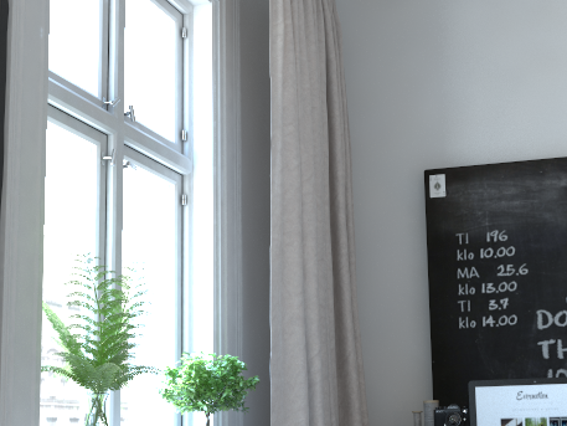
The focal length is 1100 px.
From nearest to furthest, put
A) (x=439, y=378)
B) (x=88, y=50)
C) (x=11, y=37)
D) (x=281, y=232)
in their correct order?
(x=11, y=37) < (x=88, y=50) < (x=281, y=232) < (x=439, y=378)

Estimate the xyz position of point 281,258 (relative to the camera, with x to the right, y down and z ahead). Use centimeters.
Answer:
(-1, 15, 351)

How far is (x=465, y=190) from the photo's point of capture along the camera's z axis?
4199 millimetres

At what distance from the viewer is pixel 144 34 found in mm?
3512

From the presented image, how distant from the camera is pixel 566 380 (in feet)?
11.9

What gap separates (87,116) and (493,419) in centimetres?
171

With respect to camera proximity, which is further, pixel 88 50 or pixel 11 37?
pixel 88 50

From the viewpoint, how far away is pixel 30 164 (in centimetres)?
253

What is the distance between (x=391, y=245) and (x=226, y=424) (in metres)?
1.15

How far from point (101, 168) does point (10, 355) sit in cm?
84

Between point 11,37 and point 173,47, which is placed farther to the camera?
point 173,47

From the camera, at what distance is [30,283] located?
2.49 meters

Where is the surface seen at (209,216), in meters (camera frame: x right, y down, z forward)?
(-0.24, 0.01, 3.60)

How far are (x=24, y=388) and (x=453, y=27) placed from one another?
102 inches

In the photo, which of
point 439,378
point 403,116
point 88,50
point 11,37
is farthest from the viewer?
point 403,116

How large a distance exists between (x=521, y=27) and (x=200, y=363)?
1.99 metres

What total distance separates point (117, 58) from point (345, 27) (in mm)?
1567

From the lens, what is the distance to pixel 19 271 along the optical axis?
8.04 feet

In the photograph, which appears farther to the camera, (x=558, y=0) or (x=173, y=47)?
(x=558, y=0)

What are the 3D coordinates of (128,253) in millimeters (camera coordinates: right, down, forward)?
(-458, 121, 3278)

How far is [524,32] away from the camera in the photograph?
169 inches

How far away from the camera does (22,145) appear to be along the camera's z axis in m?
2.51

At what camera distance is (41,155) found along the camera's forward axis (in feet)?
8.44
